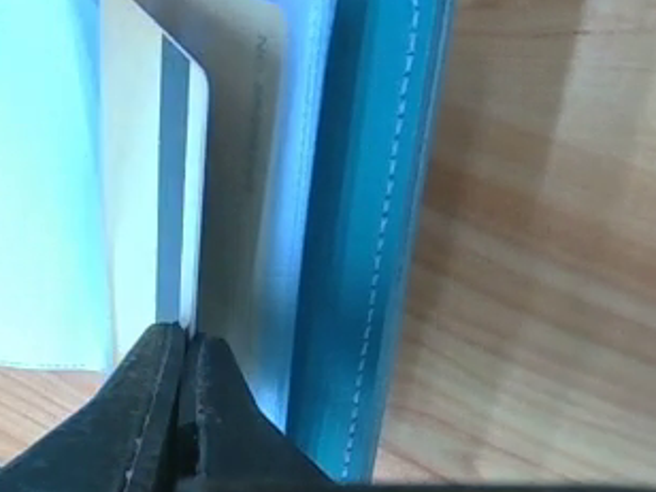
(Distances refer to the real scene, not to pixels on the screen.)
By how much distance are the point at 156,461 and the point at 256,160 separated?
0.059 metres

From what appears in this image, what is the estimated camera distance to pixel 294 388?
0.147 meters

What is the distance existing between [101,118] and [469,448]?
3.74 inches

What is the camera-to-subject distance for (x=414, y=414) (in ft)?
0.589

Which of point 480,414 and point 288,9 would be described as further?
point 480,414

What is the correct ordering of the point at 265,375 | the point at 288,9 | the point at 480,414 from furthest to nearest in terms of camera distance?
the point at 480,414
the point at 265,375
the point at 288,9

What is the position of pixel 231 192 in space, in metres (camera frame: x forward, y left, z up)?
(0.144, 0.016, 0.008)

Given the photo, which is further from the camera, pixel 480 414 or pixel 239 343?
pixel 480 414

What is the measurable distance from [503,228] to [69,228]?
90 mm

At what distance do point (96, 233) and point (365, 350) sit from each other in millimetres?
76

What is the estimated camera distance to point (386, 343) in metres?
0.140

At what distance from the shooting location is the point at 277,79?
13.1 cm

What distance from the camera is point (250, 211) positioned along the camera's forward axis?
0.142 meters

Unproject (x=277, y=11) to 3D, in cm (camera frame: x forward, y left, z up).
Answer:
(12.9, 0.7, 3.3)

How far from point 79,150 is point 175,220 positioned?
5.2 cm

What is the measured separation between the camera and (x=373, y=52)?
0.125 metres

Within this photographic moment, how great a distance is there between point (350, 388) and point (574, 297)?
0.042m

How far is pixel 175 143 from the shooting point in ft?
0.454

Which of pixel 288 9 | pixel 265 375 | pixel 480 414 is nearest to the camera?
pixel 288 9

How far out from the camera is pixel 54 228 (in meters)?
0.191

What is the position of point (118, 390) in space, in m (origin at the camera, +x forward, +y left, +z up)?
(0.109, 0.026, -0.018)

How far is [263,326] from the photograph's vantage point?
14.5 cm
